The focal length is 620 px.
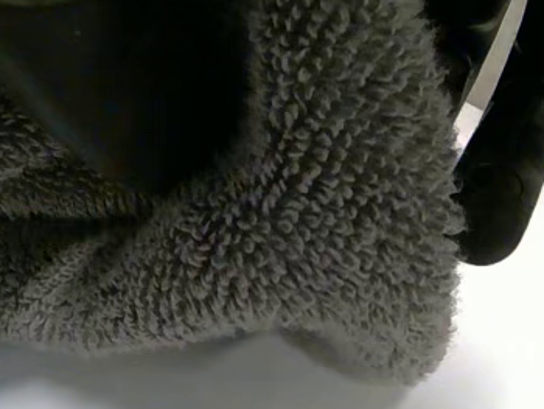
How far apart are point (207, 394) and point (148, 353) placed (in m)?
0.021

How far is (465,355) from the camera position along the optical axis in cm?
23.4

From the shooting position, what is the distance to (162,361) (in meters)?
0.174

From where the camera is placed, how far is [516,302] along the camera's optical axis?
0.292m

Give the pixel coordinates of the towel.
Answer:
(308, 192)

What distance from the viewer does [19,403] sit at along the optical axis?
148 millimetres

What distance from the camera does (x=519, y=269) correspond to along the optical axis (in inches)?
13.01

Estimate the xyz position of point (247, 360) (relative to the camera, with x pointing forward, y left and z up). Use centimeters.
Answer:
(18.7, 0.7, -4.8)

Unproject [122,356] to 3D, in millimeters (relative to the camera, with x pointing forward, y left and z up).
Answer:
(171, 42, -43)

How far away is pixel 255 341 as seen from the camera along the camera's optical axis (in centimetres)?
19.5

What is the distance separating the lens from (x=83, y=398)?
0.508 feet

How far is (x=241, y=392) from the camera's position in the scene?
0.175 meters

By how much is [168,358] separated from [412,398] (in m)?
0.084
